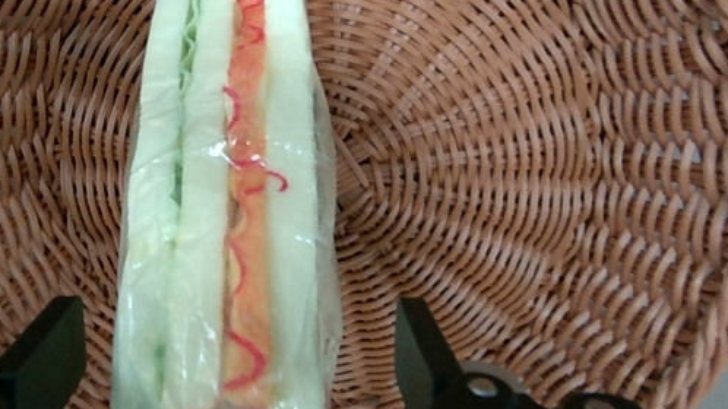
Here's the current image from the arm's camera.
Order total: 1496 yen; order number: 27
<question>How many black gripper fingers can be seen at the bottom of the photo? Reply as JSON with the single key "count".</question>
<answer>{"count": 2}</answer>
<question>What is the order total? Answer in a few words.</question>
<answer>1496 yen</answer>
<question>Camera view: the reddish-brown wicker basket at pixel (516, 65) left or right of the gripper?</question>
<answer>Right</answer>
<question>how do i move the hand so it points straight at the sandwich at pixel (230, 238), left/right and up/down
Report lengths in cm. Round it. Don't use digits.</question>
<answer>Zero centimetres to the left; three centimetres up</answer>
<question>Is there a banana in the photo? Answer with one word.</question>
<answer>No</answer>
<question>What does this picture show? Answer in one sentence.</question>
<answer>A sandwich in clear plastic wrap lies in a brown wicker basket, with the black fingers of a gripper at the bottom edge.</answer>
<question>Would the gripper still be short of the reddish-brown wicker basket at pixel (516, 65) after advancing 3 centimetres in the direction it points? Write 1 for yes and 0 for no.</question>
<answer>1</answer>
